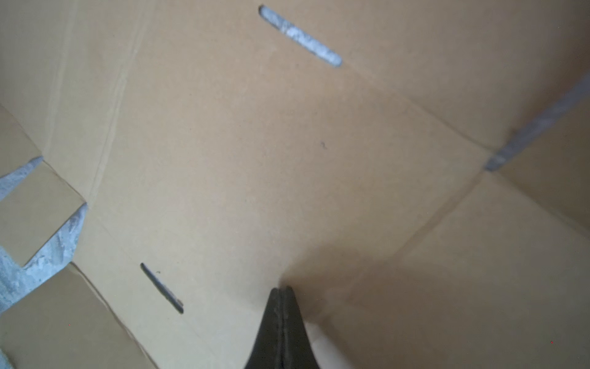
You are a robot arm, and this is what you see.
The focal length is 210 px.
The surface at (146,304) or the surface at (210,53), farther from camera?
The surface at (146,304)
Measure the surface at (332,129) to the surface at (431,200), straight line.
Around 42 millimetres
What's the distance from my viewpoint to the surface at (384,164)?
Around 75 millimetres
Say the depth of the surface at (479,268).
Around 68 millimetres
What's the camera's distance to the surface at (332,129)?
Around 80 millimetres
